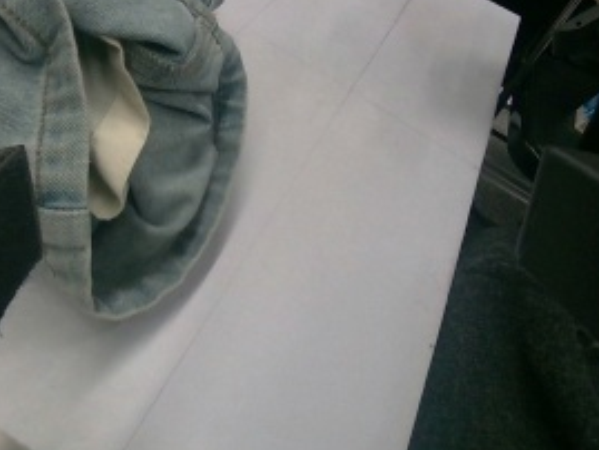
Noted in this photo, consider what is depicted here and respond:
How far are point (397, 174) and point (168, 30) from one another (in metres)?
0.197

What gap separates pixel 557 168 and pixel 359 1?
0.391 meters

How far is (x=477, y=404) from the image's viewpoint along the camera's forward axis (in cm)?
24.8

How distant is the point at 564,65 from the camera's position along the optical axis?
1036 millimetres

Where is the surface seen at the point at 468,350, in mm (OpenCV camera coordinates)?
(86, 65, 262)

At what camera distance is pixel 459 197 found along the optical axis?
1.104 ft

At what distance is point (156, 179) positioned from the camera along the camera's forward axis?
0.640 ft

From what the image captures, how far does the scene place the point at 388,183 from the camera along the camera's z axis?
1.045 ft

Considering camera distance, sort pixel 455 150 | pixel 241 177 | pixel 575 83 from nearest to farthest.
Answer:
1. pixel 241 177
2. pixel 455 150
3. pixel 575 83

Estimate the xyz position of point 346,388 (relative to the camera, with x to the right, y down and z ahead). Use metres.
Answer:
(0.021, 0.076, 0.232)

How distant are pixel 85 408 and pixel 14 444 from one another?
0.027 meters

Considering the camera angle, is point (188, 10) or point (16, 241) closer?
point (16, 241)

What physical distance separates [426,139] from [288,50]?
0.394ft

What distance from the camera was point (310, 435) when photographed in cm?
21.4

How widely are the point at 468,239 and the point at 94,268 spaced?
23.3 cm

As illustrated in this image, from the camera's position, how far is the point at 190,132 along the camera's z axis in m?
0.203

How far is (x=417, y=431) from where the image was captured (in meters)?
0.240

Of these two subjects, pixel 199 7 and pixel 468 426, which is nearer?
pixel 199 7

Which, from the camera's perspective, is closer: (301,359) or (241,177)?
(301,359)

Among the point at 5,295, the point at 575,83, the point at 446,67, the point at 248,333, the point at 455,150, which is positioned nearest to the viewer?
the point at 5,295

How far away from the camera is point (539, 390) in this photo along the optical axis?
253mm

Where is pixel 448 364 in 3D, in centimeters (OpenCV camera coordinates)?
(7.5, 7.1, 25.8)

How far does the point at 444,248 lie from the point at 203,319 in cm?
15.8
